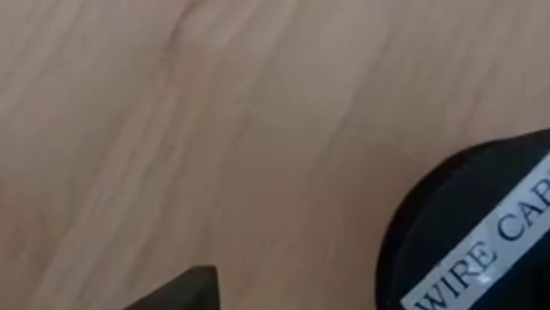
Q: i need the depth for the spot at pixel (365, 59)
I need it in mm. Just the number.
A: 139
Q: i need the depth for the spot at pixel (381, 155)
I need it in mm. Just the number.
A: 137
Q: i need the depth for the spot at pixel (89, 299)
I need it in mm. Just the number.
A: 142
Q: i need the depth for the spot at pixel (188, 301)
I need it in mm. Just the number.
A: 89
Q: i need the depth for the spot at pixel (30, 93)
I need it in mm. Just the number.
A: 145
Q: i need the depth for the spot at pixel (151, 15)
I need it in mm. Just the number.
A: 143
Q: Check whether the distance from the camera to the spot at pixel (128, 57) exceeds 79 mm.
A: Yes.
Q: Estimate the true distance between the spot at pixel (188, 301) and the spot at pixel (365, 59). I need it in mm. Just the number.
A: 73
